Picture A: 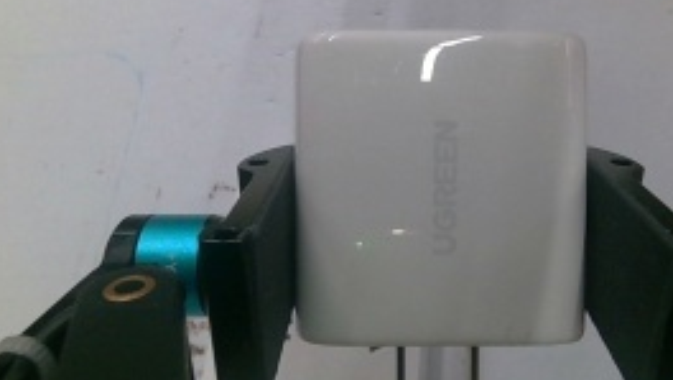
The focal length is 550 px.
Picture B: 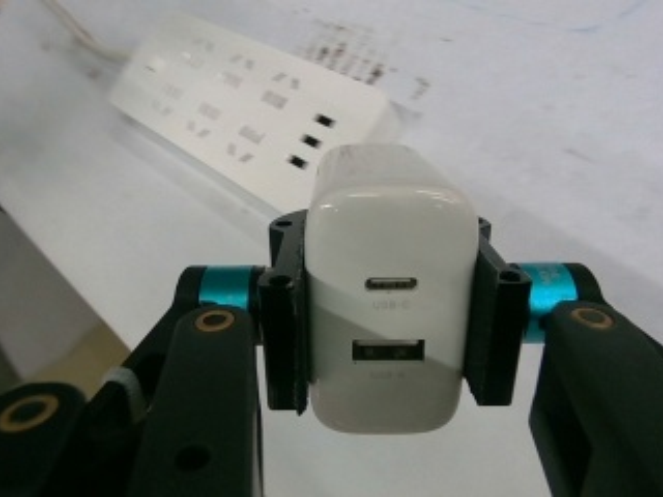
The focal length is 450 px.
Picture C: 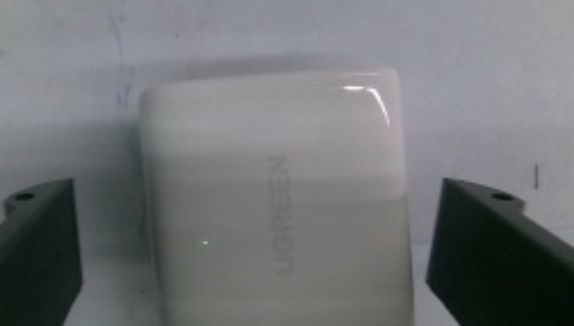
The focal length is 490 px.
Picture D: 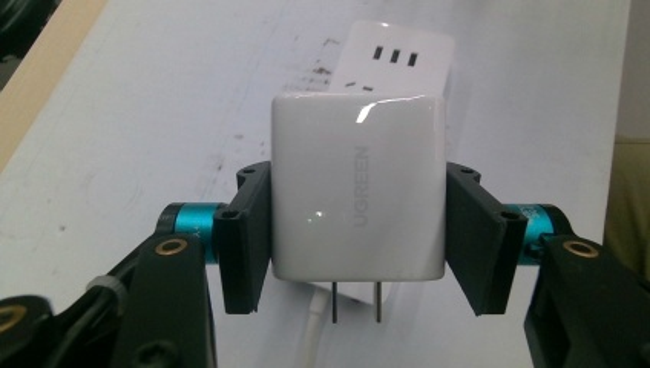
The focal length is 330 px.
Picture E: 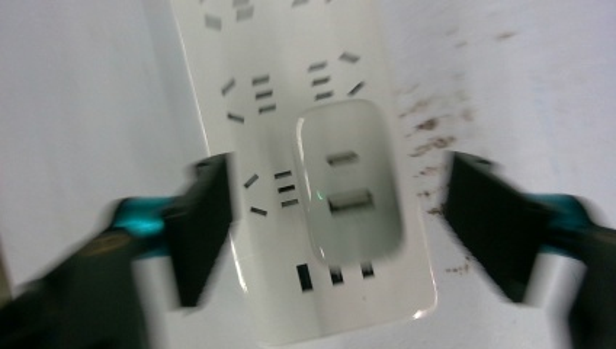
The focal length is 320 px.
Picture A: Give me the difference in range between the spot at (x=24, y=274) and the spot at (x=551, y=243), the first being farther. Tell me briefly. Just about 202 millimetres.
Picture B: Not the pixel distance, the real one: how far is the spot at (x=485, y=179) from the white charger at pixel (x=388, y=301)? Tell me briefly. About 167 millimetres.
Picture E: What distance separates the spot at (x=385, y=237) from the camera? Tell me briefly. It's about 144 millimetres away.
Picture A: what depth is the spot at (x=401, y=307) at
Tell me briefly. About 90 millimetres.
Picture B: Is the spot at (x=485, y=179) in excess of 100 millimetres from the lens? yes
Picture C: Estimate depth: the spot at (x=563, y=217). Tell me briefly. Its depth is about 116 millimetres.
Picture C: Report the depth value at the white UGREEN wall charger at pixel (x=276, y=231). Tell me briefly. Its depth is about 84 millimetres.
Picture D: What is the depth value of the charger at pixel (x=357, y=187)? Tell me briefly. I'd say 91 millimetres.
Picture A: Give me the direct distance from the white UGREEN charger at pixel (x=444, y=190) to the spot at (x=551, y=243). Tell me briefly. I get 19 millimetres.
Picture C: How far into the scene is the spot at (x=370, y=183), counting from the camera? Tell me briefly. 86 millimetres.
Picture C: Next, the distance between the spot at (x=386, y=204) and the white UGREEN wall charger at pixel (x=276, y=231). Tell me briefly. ~19 millimetres
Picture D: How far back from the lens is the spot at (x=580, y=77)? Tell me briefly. Depth: 268 millimetres.
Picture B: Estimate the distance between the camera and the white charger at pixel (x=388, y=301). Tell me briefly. 91 millimetres.
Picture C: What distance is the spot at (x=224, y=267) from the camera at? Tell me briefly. It's about 83 millimetres away.
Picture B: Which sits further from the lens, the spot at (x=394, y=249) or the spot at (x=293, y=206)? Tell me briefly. Farther: the spot at (x=293, y=206)
